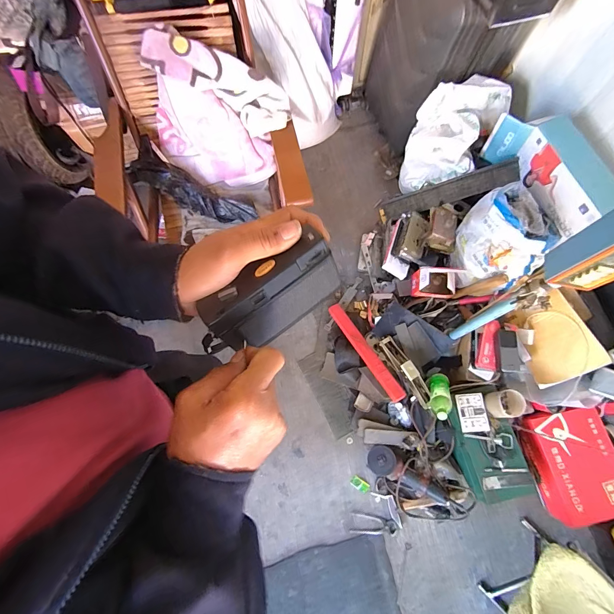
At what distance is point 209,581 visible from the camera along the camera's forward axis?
23.3 cm

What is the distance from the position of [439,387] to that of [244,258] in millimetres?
1014

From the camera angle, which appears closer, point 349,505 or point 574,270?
point 574,270

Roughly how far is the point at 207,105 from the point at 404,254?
0.776 meters

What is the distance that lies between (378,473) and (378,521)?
6.06 inches

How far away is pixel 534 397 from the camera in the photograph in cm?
108.6

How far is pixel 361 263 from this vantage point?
4.457ft

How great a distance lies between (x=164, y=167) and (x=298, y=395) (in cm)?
88.4

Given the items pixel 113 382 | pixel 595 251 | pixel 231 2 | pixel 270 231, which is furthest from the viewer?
pixel 231 2

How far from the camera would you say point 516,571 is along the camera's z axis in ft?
3.505

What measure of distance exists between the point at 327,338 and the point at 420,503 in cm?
63.5

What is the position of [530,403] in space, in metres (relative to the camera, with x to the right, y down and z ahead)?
(0.729, 0.315, 1.111)

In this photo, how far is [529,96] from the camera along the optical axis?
1.148m

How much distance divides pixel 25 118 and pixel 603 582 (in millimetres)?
2079

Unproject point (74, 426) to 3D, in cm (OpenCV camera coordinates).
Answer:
(-16.6, 8.6, 24.4)

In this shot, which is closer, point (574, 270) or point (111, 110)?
point (574, 270)

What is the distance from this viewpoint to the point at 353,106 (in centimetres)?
155.8

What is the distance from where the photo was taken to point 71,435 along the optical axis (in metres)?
0.237

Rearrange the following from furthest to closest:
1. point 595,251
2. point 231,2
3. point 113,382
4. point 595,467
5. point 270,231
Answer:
1. point 595,467
2. point 231,2
3. point 595,251
4. point 113,382
5. point 270,231

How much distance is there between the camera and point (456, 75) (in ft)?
3.603

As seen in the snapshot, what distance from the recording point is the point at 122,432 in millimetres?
274

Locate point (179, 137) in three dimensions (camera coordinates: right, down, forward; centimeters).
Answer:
(-38.7, -51.4, 103.3)

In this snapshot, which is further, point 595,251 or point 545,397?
point 545,397
